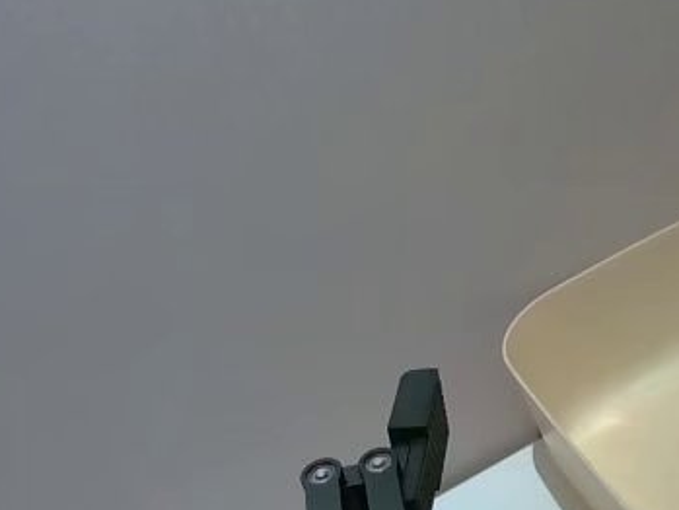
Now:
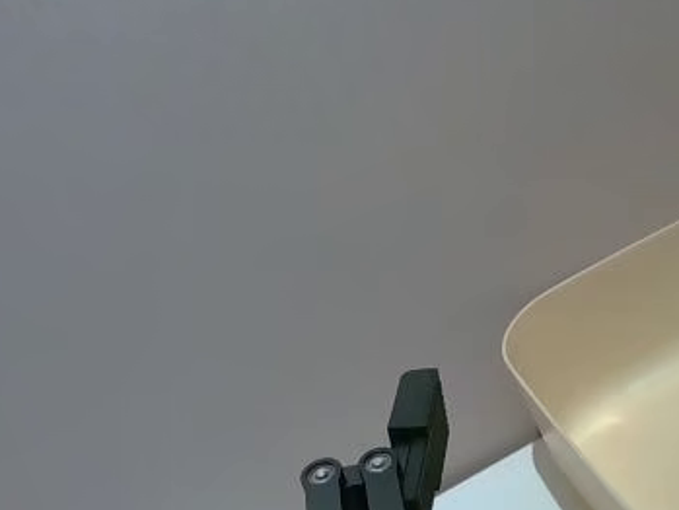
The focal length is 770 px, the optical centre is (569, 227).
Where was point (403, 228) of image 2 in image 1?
[404, 228]
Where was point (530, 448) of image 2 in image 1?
[530, 449]
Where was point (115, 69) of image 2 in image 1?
[116, 68]
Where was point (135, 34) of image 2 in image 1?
[136, 33]
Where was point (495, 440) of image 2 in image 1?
[495, 441]
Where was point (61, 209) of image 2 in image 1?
[61, 208]
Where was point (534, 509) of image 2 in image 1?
[533, 509]
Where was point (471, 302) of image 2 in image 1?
[472, 302]
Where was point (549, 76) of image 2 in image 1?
[550, 77]
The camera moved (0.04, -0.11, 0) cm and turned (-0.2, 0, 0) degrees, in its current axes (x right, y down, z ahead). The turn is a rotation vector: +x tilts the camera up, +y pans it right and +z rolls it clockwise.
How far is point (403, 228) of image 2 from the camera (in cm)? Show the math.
Match in image 1: (404, 228)
Lens distortion: small
Corrected for the turn = (404, 228) rotated by (0.2, 0, 0) degrees = (404, 225)
Parallax in y = 225 - 228 = -3 px, too small to triangulate
Estimated depth ≈ 37.5 cm
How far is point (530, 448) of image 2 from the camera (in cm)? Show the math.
Match in image 1: (530, 449)
Lens distortion: small
Corrected for the turn = (530, 449) rotated by (0.2, 0, 0) degrees = (530, 446)
Parallax in y = 446 - 448 = -2 px, too small to triangulate
Estimated depth ≈ 43.3 cm
